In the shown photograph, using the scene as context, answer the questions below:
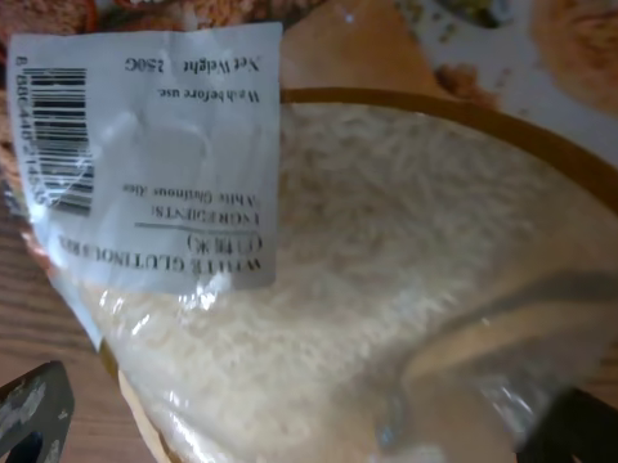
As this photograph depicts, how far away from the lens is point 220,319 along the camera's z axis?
7.4 cm

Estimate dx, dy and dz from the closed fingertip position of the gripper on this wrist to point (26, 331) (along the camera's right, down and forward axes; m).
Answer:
(-0.072, -0.008, 0.014)

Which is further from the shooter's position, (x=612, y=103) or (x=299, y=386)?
(x=299, y=386)

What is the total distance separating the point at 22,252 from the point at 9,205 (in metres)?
0.014

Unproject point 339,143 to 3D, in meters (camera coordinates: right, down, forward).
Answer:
(0.004, -0.013, 0.060)

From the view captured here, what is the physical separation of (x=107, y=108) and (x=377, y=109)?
4.1cm

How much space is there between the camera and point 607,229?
6.3 centimetres

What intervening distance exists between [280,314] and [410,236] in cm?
2.6

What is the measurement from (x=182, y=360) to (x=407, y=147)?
5.6cm

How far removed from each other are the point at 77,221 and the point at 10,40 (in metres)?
0.031

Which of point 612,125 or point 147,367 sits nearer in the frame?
point 612,125

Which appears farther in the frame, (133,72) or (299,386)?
(299,386)

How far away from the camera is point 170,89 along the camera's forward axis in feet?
0.199

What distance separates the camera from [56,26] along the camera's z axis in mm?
64

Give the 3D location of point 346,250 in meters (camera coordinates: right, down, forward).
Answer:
(0.006, 0.003, 0.069)

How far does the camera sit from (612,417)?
70mm

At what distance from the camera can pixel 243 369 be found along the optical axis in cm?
8.0

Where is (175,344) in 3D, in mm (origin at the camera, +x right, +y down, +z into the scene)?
(-25, 21, 77)

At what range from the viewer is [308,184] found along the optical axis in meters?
0.063

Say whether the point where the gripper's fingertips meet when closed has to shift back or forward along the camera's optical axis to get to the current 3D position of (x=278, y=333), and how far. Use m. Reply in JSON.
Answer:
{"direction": "back", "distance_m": 0.019}

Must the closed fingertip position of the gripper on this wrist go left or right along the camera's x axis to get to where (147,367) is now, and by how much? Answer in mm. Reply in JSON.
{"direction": "left", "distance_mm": 28}

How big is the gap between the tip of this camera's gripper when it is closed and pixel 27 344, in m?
0.075

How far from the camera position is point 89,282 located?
2.80 inches

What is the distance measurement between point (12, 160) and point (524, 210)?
0.086 meters

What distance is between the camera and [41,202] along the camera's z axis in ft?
0.236
